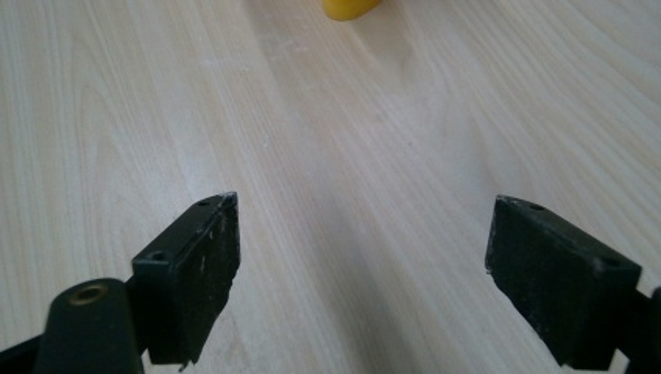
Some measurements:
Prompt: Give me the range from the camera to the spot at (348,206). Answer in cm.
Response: About 17.0 cm.

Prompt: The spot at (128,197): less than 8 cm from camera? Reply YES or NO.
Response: NO

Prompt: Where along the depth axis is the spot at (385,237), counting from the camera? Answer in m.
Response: 0.164 m or so.

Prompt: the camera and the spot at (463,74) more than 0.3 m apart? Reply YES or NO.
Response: NO

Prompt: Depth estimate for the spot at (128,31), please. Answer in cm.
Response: Around 22.1 cm.

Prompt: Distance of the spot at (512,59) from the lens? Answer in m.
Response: 0.191 m.

